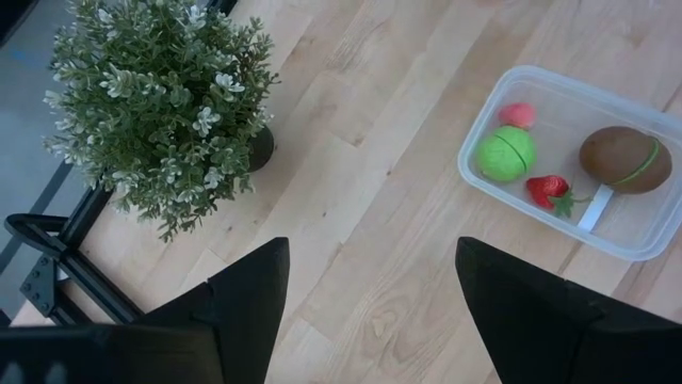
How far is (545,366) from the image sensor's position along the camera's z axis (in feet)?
0.22

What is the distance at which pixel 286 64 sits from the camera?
42.6cm

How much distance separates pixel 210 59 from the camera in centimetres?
24.8

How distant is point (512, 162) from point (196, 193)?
271mm

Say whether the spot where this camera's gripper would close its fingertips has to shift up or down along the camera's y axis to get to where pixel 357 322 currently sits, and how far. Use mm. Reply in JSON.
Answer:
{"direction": "down", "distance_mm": 114}

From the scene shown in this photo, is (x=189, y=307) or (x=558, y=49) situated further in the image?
(x=558, y=49)

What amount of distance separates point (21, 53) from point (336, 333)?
7.418 ft

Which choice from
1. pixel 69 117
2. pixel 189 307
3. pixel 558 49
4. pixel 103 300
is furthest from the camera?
pixel 103 300

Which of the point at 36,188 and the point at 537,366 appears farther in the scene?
the point at 36,188

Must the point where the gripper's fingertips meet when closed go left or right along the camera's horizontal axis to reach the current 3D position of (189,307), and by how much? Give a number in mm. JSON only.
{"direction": "left", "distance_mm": 39}

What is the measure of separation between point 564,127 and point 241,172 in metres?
0.31

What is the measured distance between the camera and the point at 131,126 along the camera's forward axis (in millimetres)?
239

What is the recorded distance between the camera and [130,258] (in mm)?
438

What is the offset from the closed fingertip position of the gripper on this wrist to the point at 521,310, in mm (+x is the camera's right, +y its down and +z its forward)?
(28, 6, -36)

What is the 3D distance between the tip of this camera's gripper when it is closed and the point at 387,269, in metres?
0.26

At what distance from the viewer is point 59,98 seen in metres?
0.23

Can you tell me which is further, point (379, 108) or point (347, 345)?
point (379, 108)

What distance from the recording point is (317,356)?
1.204 feet

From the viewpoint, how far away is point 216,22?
0.28m

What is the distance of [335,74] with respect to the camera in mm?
409

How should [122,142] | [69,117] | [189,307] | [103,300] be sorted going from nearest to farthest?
[189,307]
[69,117]
[122,142]
[103,300]

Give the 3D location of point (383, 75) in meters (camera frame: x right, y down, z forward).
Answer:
(0.045, -0.138, 0.395)

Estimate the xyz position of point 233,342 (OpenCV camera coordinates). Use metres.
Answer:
(-0.021, 0.028, 0.066)

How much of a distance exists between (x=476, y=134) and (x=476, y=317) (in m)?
0.24

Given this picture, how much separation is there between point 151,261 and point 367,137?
0.31 meters

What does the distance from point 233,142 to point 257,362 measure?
0.21 meters

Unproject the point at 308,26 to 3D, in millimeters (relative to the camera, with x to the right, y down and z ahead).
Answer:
(-44, -211, 427)
